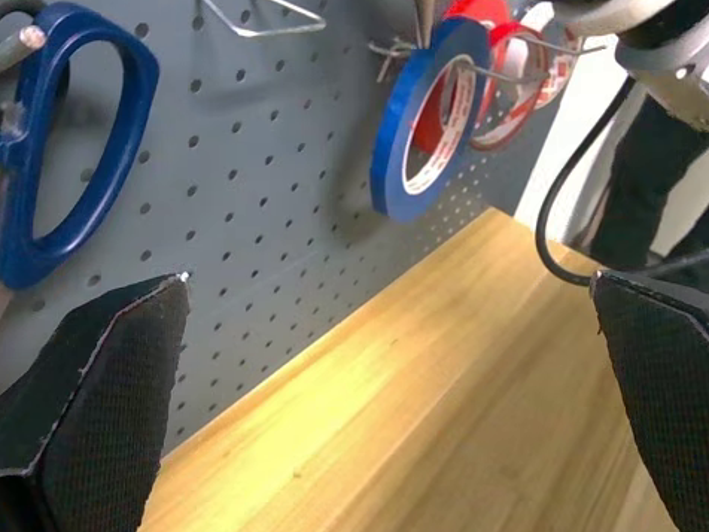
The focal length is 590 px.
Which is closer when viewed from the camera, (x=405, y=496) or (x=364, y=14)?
(x=364, y=14)

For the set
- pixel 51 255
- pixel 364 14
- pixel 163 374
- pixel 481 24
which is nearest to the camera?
pixel 163 374

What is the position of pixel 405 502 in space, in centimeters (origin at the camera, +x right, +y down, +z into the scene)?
(3.1, 14.4, 36.1)

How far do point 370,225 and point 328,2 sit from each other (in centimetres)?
19.0

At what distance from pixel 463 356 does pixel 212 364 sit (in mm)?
210

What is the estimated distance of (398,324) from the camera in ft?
1.58

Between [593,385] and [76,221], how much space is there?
426 millimetres

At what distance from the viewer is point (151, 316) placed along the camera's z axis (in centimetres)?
8.7

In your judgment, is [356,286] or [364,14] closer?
[364,14]

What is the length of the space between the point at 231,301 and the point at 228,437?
9.8 cm

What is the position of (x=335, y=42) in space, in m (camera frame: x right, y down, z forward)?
(-0.009, -0.108, 0.280)

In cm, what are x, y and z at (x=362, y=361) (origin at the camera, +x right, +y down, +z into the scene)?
(0.5, 7.1, 44.1)

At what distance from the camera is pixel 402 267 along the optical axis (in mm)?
523

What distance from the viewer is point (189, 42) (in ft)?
0.68

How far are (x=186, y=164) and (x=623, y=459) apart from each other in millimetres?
366

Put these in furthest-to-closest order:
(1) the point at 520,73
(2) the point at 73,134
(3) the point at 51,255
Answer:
(1) the point at 520,73, (2) the point at 73,134, (3) the point at 51,255

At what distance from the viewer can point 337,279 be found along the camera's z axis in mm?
424

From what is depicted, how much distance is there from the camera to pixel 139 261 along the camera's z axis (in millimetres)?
250

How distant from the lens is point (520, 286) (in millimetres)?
558

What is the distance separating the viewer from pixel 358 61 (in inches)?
11.96

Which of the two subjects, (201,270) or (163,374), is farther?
(201,270)

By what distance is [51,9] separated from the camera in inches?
4.96

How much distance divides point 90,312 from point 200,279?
0.718 feet
